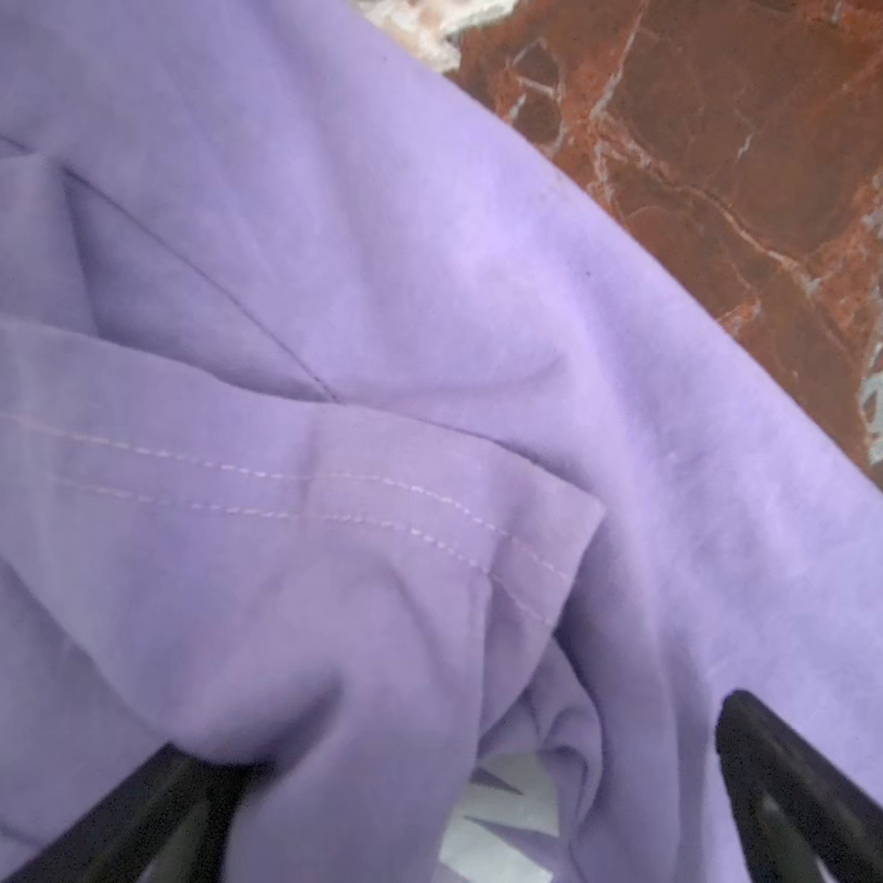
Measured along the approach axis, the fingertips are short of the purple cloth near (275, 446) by 20 mm.
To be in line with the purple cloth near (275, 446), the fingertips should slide 38 mm left.
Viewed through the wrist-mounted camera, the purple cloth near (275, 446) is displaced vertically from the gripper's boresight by 46 mm up.
